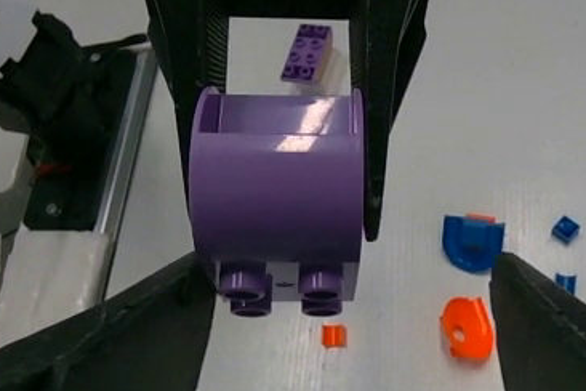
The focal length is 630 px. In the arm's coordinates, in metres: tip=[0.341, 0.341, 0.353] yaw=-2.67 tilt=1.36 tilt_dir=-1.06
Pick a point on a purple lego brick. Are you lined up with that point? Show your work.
Purple lego brick: pixel (276, 162)
Where the gripper would land if it went straight down: (350, 265)
Error right in the image ≈ -0.007 m
Error up in the image ≈ 0.006 m
Image right, in the arm's axes = (cos(yaw), sin(yaw)) = (cos(-2.67), sin(-2.67)) = (-0.891, -0.454)
Image up, in the arm's axes = (-sin(yaw), cos(yaw)) = (0.454, -0.891)
Move = error right × image right + error up × image up = -0.007 × (-0.891, -0.454) + 0.006 × (0.454, -0.891) = (0.009, -0.002) m
Target = tip + move = (0.341, 0.341) + (0.009, -0.002) = (0.350, 0.339) m
Length of the move = √(0.009² + (-0.002)²) = 0.009 m
Lined up (within 0.02 m)? 0.009 < 0.02, so yes
